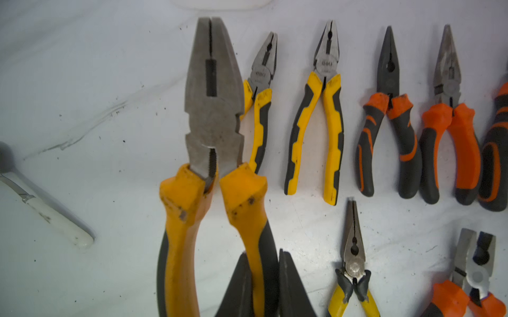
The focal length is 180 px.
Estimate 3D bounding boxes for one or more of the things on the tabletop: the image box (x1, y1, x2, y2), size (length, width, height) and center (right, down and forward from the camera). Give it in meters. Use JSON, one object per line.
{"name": "orange black pliers", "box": [420, 25, 482, 205], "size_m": [0.162, 0.052, 0.017], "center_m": [0.188, -0.041, 0.167]}
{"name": "orange black pliers", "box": [355, 26, 422, 199], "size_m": [0.157, 0.058, 0.015], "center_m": [0.126, -0.041, 0.174]}

